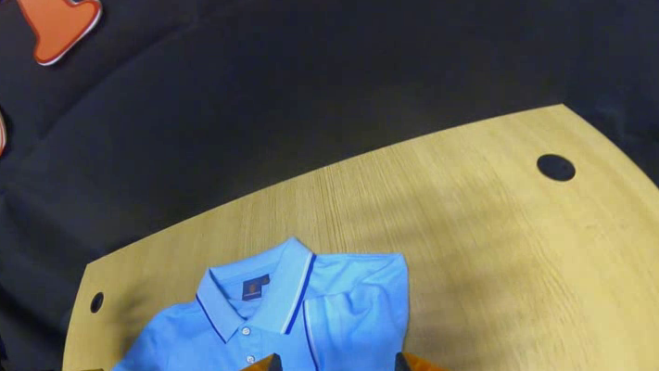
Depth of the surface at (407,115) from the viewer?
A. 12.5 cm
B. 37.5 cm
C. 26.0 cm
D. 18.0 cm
B. 37.5 cm
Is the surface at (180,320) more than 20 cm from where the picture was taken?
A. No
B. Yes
B. Yes
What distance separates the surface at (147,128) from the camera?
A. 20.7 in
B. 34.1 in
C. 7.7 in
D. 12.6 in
D. 12.6 in
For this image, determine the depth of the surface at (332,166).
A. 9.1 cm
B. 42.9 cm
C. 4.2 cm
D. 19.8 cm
B. 42.9 cm
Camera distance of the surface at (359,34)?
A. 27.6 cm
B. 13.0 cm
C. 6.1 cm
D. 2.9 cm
A. 27.6 cm
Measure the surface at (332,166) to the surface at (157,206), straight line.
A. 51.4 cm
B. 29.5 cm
B. 29.5 cm
